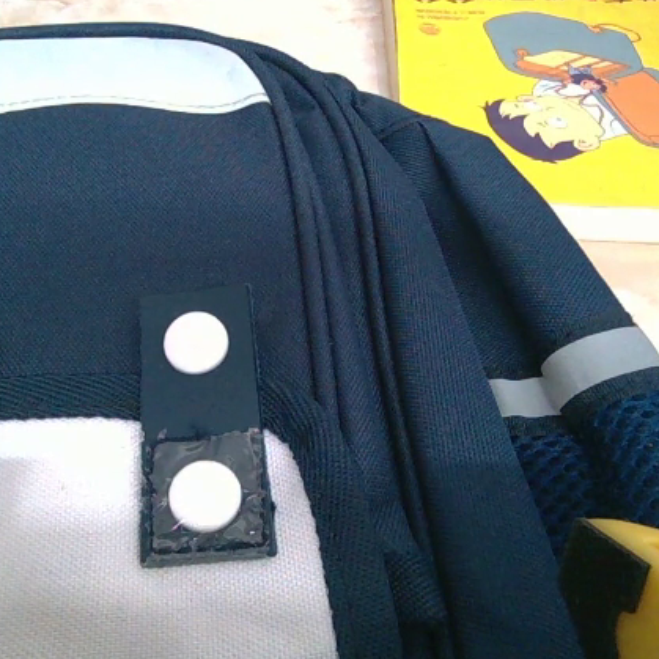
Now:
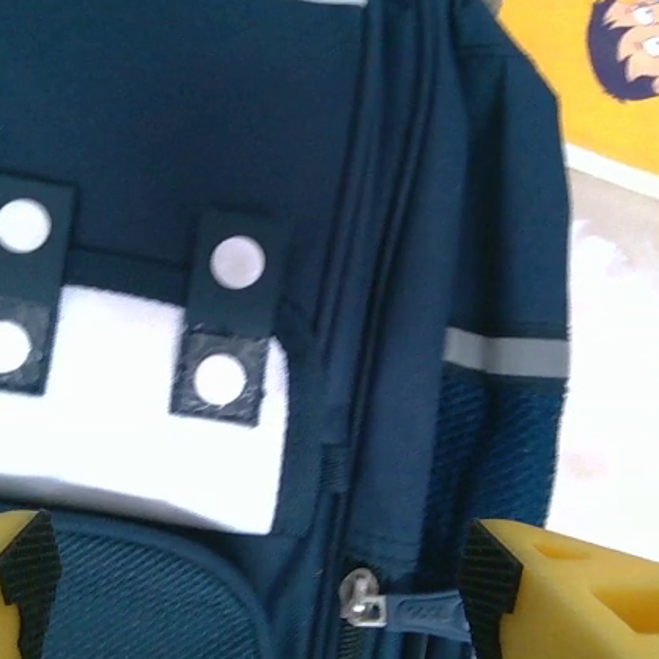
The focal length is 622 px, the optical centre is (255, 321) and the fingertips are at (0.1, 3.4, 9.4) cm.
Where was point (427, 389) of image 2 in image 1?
[495, 445]
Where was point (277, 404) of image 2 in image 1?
[296, 514]
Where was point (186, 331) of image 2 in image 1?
[146, 445]
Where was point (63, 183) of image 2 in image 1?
out of view
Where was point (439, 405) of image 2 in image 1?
[522, 476]
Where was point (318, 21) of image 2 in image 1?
[229, 127]
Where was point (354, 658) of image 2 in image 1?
out of view
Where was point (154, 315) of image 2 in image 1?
[100, 435]
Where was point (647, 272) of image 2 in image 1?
out of view
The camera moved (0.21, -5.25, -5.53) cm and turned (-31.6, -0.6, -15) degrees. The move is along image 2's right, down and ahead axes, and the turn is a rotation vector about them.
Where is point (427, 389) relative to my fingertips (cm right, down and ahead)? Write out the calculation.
Same point in image 1: (495, 445)
Lens distortion: small
Corrected for the turn = (495, 445) rotated by (31.6, 0.6, 15) degrees = (512, 158)
Shift in y = 158 - 389 = -231 px
Pixels from centre = 158 - 321 = -163 px
Depth = (focal length · move down - pixels from centre · move ahead) / shift = (622 · (-5.25) - (-163) · (-5.53)) / (-231) = (-3265.5 - 901.39) / (-231) = -4166.89 / (-231) = 18.0 cm
Right of the camera = (x - centre x) · depth / focal length = (427 - 255) · 18.0 / 622 = 5.0 cm
Down from the camera = (y - centre y) · depth / focal length = (389 - 321) · 18.0 / 622 = 2.0 cm
Offset = (right, down, depth) - fingertips = (5.0, 2.0, 18.0) - (0.1, 3.4, 9.4) = (4.9, -1.4, 8.6) cm
Between the fingers? no
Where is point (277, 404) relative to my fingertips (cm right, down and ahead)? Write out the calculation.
Same point in image 1: (296, 514)
Lens distortion: small
Corrected for the turn = (296, 514) rotated by (31.6, 0.6, 15) degrees = (297, 171)
Shift in y = 171 - 404 = -233 px
Pixels from centre = 171 - 321 = -150 px
Depth = (focal length · move down - pixels from centre · move ahead) / shift = (622 · (-5.25) - (-150) · (-5.53)) / (-233) = (-3265.5 - 829.5) / (-233) = -4095 / (-233) = 17.6 cm
Right of the camera = (x - centre x) · depth / focal length = (277 - 255) · 17.6 / 622 = 0.6 cm
Down from the camera = (y - centre y) · depth / focal length = (404 - 321) · 17.6 / 622 = 2.3 cm
Offset = (right, down, depth) - fingertips = (0.6, 2.3, 17.6) - (0.1, 3.4, 9.4) = (0.5, -1.1, 8.2) cm
Between the fingers? no
